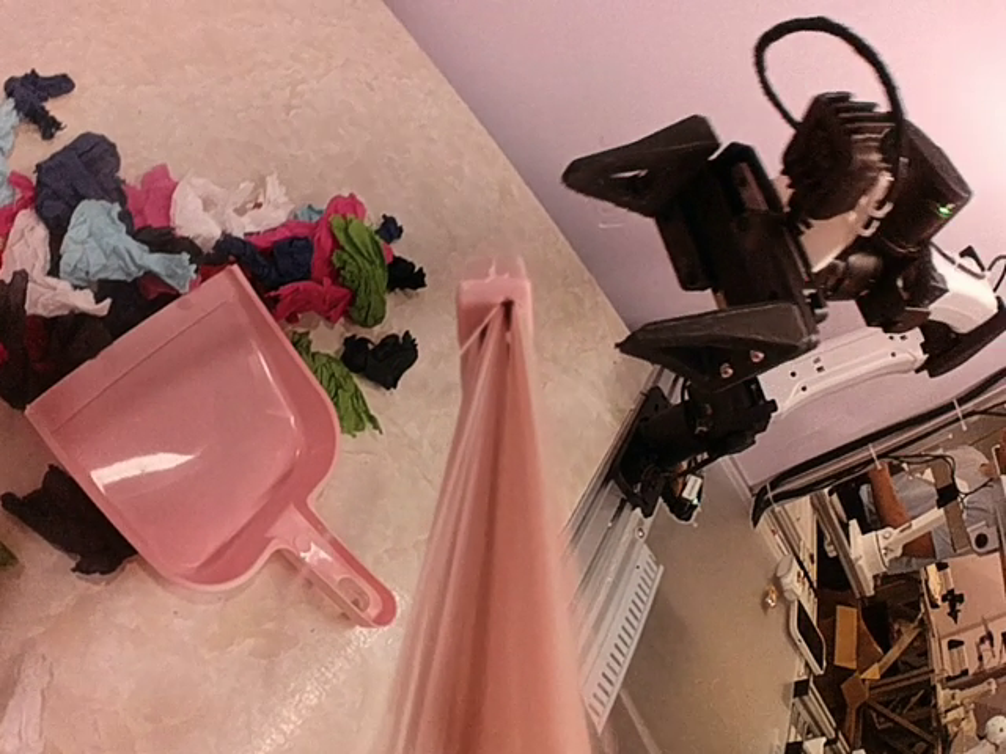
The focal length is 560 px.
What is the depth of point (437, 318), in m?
0.46
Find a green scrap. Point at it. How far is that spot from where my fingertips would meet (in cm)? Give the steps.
Where the fingertips would meet: pixel (511, 652), depth ≈ 9.4 cm
Green scrap: pixel (362, 266), depth ≈ 35.1 cm
Forward = object depth - fingertip depth = 35.1 - 9.4 = 25.7 cm
Right of the fingertips ≈ -9.4 cm
Down from the fingertips ≈ -12.4 cm
Distance = √(forward² + right² + down²) = √(25.7² + (-9.4)² + (-12.4)²) = 30.0 cm
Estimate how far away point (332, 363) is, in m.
0.34
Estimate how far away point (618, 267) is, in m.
0.77
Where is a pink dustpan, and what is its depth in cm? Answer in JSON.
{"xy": [197, 431], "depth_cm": 25.7}
